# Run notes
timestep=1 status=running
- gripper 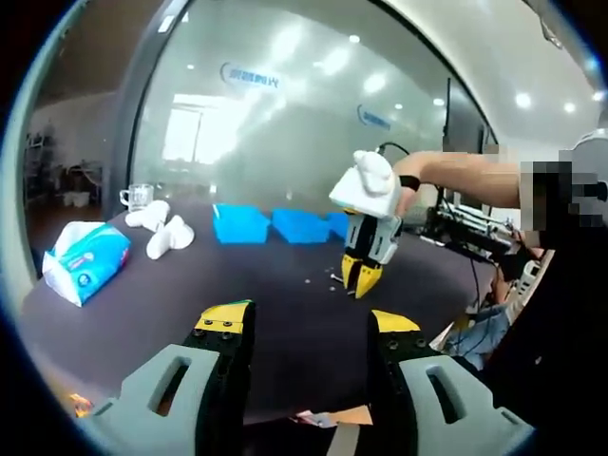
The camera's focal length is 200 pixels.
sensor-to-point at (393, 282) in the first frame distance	36 cm
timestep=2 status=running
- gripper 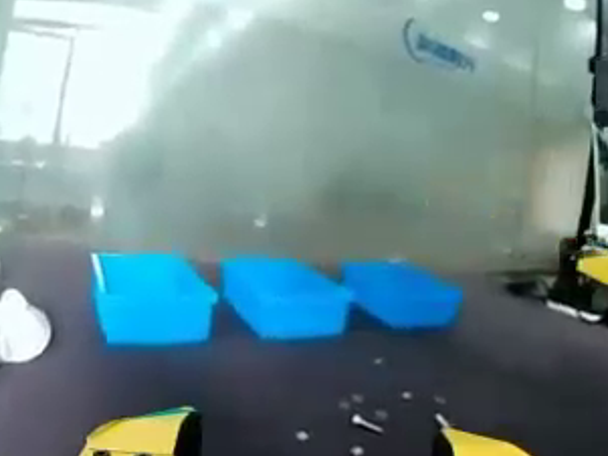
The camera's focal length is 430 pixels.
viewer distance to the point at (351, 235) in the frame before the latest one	31 cm
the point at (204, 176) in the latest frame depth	75 cm
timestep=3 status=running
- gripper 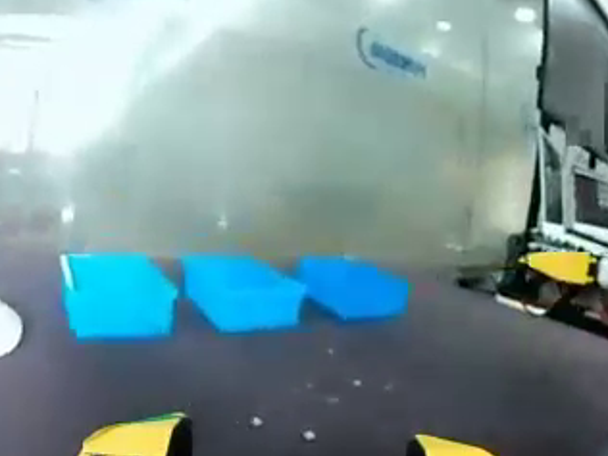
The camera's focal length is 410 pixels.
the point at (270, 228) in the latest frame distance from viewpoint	86 cm
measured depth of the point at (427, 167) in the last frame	108 cm
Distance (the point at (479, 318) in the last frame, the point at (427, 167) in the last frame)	53 cm
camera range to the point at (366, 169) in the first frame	21 cm
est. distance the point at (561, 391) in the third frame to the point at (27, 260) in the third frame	82 cm
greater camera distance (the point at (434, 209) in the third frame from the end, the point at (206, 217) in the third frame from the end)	The point at (434, 209) in the third frame from the end
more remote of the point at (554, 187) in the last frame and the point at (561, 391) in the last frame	The point at (554, 187) in the last frame
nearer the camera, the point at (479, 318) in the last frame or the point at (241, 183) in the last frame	The point at (479, 318) in the last frame
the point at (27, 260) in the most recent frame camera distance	59 cm
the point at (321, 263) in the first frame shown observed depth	41 cm
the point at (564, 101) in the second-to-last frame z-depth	119 cm
